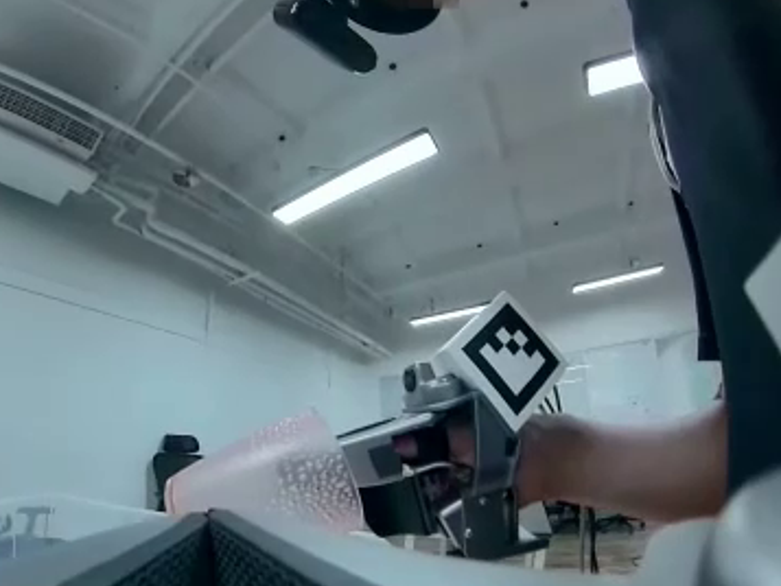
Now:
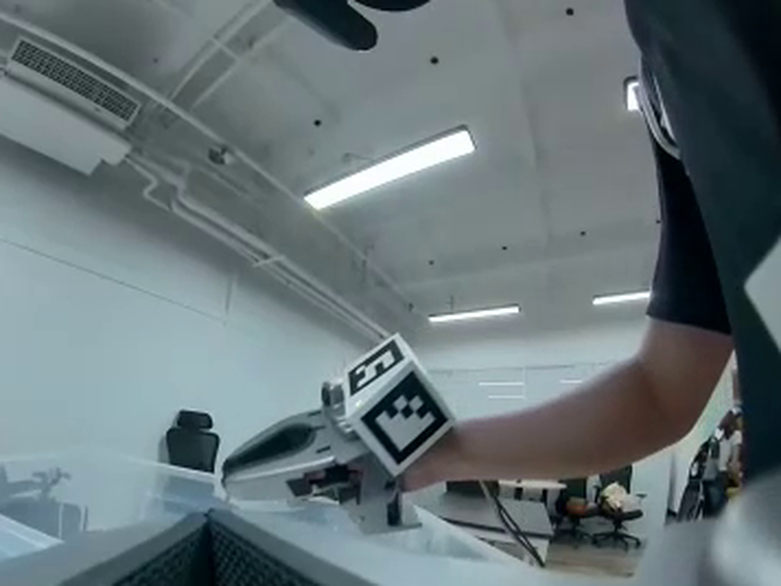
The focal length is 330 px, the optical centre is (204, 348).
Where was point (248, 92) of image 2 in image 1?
[209, 114]
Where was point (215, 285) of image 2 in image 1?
[192, 306]
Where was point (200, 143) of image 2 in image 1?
[164, 167]
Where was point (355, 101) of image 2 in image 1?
[316, 114]
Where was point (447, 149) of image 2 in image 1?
[410, 154]
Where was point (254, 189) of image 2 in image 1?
[224, 208]
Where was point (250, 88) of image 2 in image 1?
[211, 109]
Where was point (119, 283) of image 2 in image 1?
[94, 311]
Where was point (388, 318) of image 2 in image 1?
[369, 325]
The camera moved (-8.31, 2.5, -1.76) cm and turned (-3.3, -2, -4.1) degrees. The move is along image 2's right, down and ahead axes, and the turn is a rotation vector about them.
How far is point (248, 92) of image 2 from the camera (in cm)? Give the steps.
In image 1: (209, 114)
Lens distortion: too large to triangulate
Estimated depth ≈ 222.9 cm
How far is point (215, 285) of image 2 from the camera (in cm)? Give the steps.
In image 1: (192, 306)
Lens distortion: small
Without the rotation = (192, 306) rotated by (3.3, 2, 4.1) degrees = (207, 286)
Parallax in x = 207 − 215 = -8 px, too small to triangulate
Estimated depth ≈ 334.2 cm
